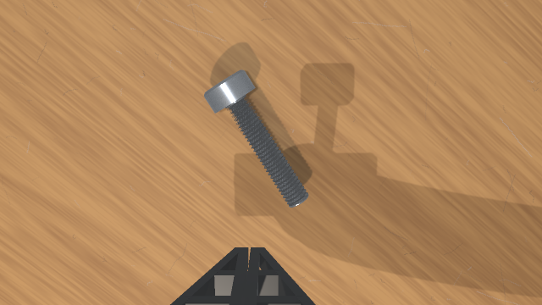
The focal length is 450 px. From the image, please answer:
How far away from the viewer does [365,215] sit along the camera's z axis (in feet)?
1.291

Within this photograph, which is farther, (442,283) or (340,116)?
(442,283)

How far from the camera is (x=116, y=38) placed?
364 millimetres

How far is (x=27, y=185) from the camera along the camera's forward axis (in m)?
0.386

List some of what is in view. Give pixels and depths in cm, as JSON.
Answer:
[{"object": "bolt", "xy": [257, 134], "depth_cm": 35.2}]

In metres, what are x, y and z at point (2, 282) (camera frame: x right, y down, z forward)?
(-0.241, 0.117, 0.402)

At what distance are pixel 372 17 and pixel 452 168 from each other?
14.6cm

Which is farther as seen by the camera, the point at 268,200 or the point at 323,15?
the point at 268,200

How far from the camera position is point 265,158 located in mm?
355

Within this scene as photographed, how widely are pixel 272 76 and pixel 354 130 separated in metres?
0.083

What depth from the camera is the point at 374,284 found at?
0.405m

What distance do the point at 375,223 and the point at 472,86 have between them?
0.141 metres

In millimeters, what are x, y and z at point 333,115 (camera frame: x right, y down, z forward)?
(52, -31, 377)

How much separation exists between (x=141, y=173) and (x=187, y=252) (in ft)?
0.266

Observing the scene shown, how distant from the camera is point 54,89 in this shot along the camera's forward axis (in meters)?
0.371

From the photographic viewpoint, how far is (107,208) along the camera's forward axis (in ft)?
1.280

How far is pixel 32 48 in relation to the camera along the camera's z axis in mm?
365
